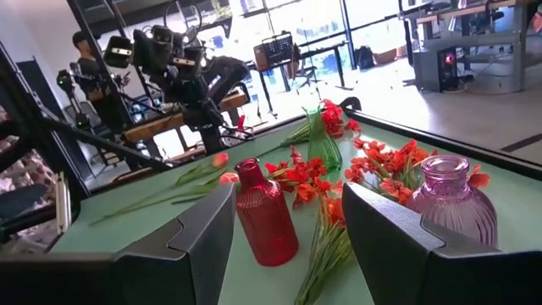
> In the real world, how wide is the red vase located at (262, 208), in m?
0.057m
